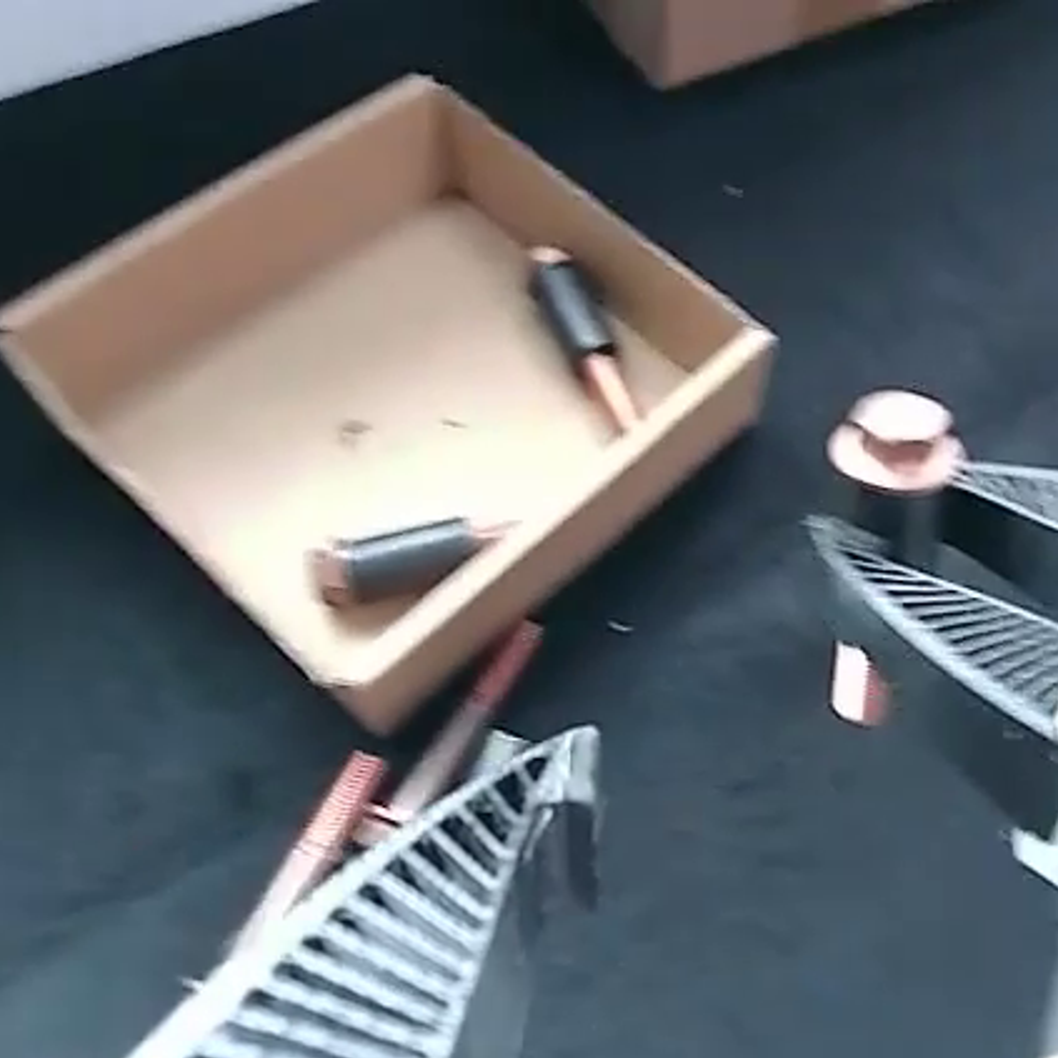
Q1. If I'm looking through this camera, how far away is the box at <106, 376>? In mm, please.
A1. 333 mm.

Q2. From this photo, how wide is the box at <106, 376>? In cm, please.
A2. 15.3 cm.

